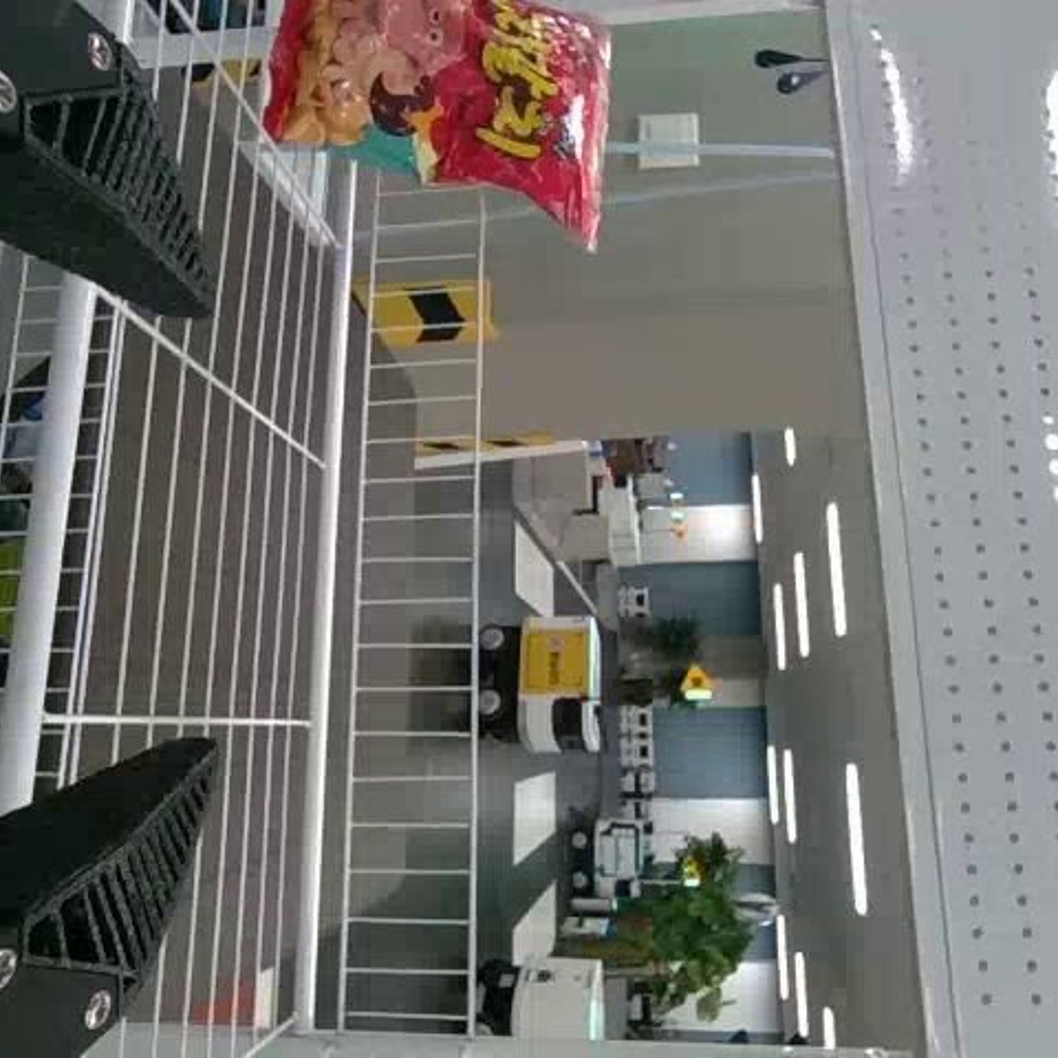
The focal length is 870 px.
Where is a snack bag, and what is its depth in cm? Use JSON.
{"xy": [437, 89], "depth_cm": 53.4}
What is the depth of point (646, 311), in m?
1.70
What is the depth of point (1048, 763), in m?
0.47
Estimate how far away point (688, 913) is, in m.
8.23
